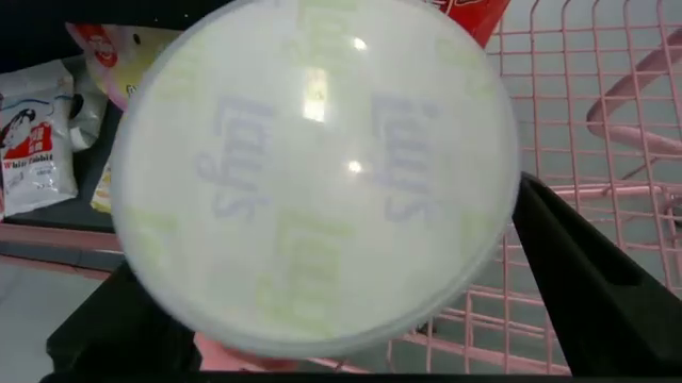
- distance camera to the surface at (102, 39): 292 millimetres
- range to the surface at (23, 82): 520 millimetres
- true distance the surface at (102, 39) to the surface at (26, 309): 1178 millimetres
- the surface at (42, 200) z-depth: 493 millimetres
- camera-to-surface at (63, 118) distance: 492 millimetres
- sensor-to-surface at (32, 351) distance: 1021 millimetres
